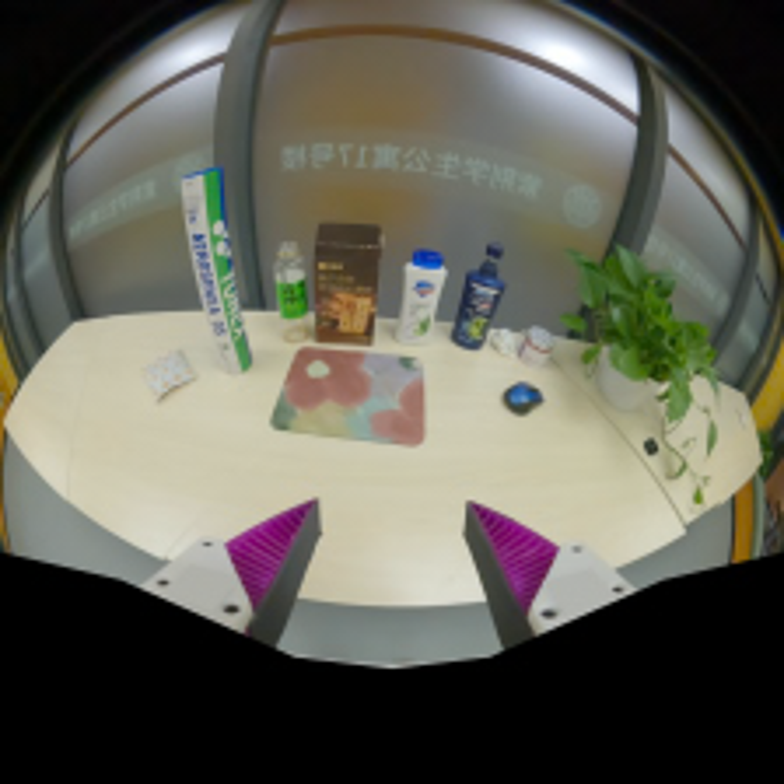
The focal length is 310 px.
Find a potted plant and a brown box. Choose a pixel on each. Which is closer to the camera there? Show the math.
Potted plant: pixel (649, 334), depth ≈ 44.8 cm
Brown box: pixel (348, 281), depth ≈ 51.9 cm
Depths: 44.8 < 51.9
Answer: potted plant
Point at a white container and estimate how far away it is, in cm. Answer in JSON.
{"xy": [425, 288], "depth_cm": 54.7}
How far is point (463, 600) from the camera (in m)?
0.322
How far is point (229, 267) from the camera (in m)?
0.403
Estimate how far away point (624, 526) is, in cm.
39.1
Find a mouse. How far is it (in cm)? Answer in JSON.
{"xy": [519, 400], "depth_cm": 53.2}
